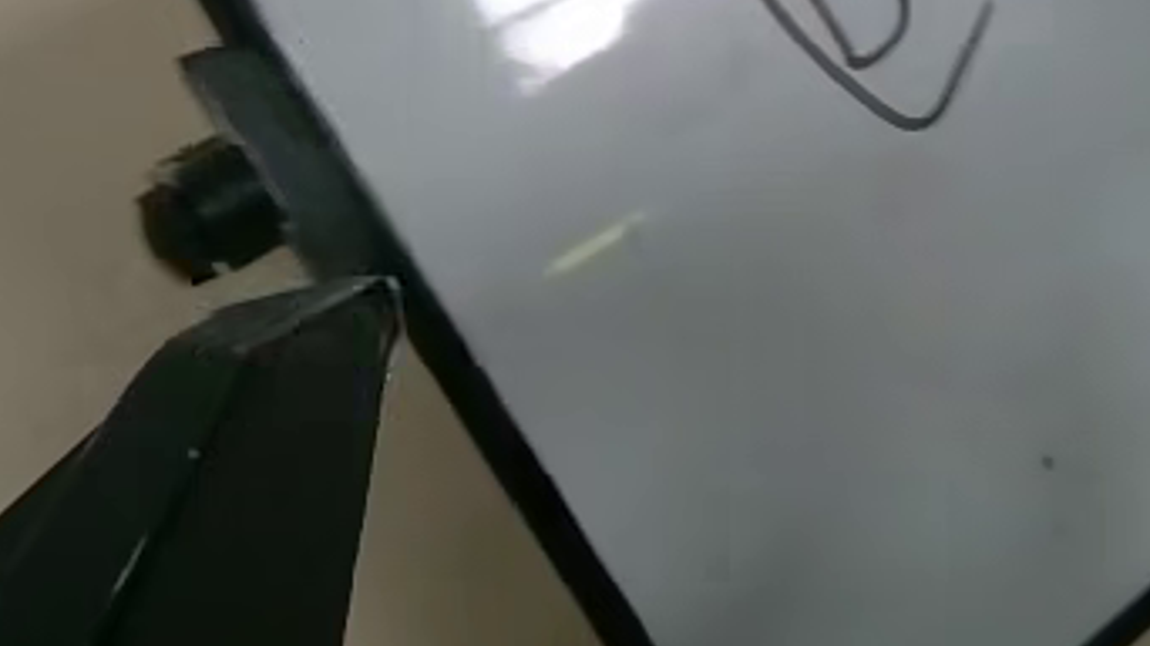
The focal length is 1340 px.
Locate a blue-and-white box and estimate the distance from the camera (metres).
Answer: This photo doesn't show any blue-and-white box.
